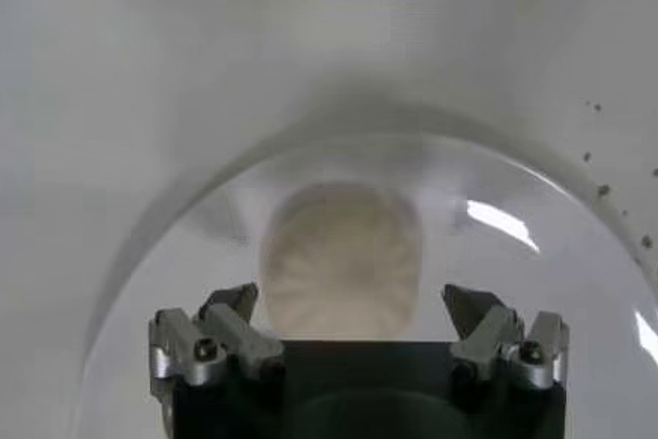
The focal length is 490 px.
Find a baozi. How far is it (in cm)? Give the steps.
Pixel: (340, 259)
Edges: (260, 260), (419, 260)
Size in the image = 419 - 260 = 159 px
Actual size ≈ 8.6 cm
Distance from the camera = focal length · actual size / size in the image = 490 · 8.6 / 159 = 26.5 cm
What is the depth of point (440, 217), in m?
0.271
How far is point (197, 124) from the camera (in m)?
0.272
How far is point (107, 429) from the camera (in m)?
0.239
